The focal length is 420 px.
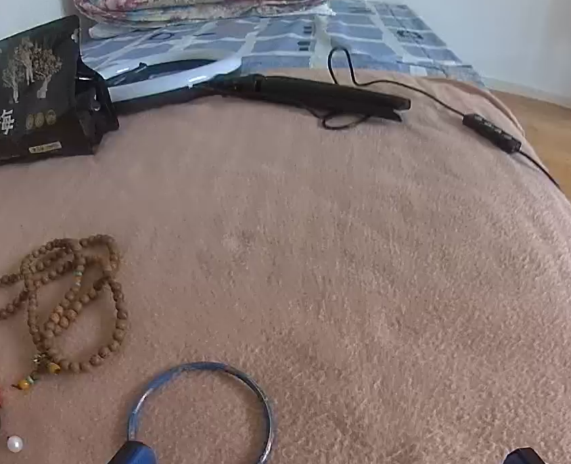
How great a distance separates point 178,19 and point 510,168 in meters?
1.009

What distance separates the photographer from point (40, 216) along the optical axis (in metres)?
0.322

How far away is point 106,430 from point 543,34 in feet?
6.061

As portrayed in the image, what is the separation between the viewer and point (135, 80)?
576mm

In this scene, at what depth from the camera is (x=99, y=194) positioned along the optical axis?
1.106 ft

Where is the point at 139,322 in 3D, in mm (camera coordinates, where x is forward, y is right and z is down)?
(223, -84, 48)

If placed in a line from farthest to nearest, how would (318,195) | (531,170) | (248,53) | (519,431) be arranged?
(248,53), (531,170), (318,195), (519,431)

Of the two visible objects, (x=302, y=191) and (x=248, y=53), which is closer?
(x=302, y=191)

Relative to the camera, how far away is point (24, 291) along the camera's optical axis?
244mm

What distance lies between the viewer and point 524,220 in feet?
0.938

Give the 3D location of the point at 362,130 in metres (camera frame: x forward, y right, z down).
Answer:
(0.402, 0.073, -0.102)

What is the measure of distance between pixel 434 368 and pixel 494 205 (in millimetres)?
167

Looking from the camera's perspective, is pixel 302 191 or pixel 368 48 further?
pixel 368 48

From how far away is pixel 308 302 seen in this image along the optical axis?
0.748ft

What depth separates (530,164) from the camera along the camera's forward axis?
371 mm

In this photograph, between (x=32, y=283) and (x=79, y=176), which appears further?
(x=79, y=176)

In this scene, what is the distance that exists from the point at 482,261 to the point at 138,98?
1.340 feet

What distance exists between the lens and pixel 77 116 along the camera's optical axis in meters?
0.379

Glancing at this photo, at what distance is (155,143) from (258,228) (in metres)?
0.189

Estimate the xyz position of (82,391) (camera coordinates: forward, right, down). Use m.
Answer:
(0.189, -0.109, 0.078)

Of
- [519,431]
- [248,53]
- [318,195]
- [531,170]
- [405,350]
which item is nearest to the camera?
[519,431]

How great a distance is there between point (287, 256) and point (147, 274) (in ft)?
0.293

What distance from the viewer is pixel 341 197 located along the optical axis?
1.005 ft
